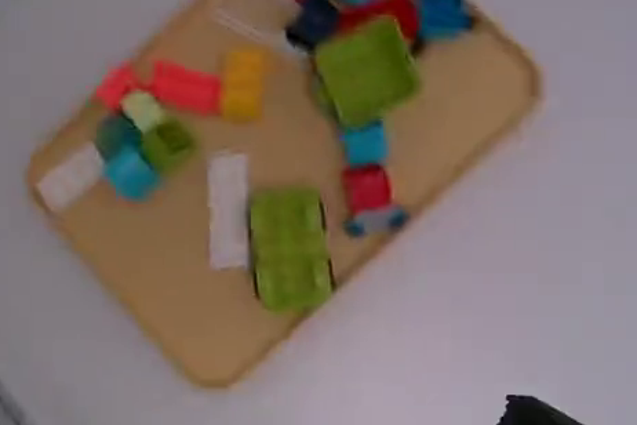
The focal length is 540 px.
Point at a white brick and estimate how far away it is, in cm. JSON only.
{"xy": [229, 211], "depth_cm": 45.2}
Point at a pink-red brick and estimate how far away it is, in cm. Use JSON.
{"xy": [185, 87], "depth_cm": 45.6}
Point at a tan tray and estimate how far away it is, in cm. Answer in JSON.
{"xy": [201, 362], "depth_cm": 45.3}
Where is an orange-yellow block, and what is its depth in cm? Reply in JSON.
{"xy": [243, 84], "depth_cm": 44.2}
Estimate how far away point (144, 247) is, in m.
0.46
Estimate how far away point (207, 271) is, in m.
0.46
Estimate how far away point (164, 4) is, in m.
0.48
